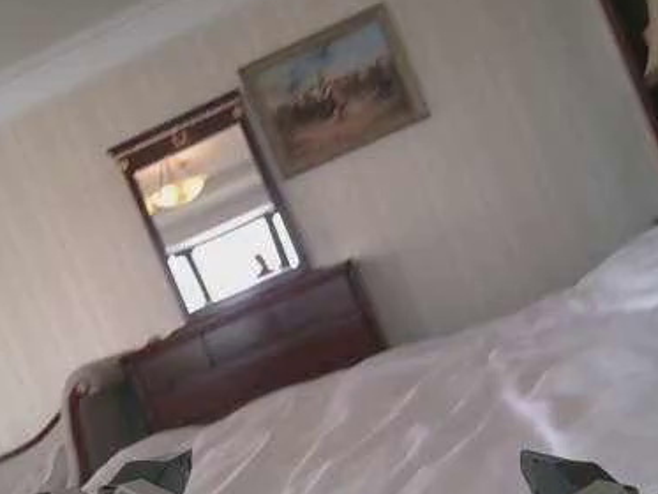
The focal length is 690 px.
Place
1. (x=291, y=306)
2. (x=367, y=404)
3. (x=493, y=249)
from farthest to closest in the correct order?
(x=493, y=249) → (x=291, y=306) → (x=367, y=404)

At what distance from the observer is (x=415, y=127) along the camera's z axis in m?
3.444

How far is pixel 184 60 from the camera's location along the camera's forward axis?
355.8 cm

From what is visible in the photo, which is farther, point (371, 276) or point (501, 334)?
point (371, 276)

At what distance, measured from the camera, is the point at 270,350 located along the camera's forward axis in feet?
9.860

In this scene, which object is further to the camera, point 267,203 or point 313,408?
point 267,203

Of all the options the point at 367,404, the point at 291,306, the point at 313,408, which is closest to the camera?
the point at 367,404

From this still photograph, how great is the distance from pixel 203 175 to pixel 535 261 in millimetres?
1690

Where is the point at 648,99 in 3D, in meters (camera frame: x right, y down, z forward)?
(1.466, -0.671, 3.228)

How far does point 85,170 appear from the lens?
3591 mm

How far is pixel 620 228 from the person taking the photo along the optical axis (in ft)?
10.927

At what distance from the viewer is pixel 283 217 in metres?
3.465

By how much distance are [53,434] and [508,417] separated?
3.248 m

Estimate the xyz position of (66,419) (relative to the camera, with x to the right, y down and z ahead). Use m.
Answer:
(-1.101, 0.723, 2.838)

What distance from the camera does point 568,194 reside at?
336.3 centimetres

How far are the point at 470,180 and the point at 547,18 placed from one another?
847mm

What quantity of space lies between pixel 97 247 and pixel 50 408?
0.893 metres

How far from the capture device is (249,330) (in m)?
3.018

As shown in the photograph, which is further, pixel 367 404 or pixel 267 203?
pixel 267 203

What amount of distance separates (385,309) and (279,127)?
3.433ft

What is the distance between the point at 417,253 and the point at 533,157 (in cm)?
72.0

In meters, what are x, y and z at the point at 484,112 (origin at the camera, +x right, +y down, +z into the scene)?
(0.753, -0.647, 3.412)

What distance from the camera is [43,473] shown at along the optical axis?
293.8cm
